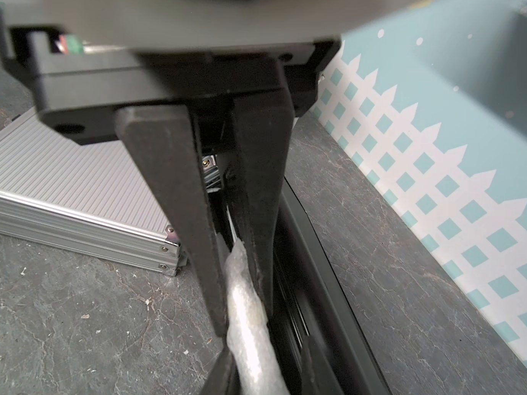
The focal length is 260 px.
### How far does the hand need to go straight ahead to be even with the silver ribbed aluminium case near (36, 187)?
around 16.3 cm

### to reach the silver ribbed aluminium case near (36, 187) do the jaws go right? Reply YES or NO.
NO

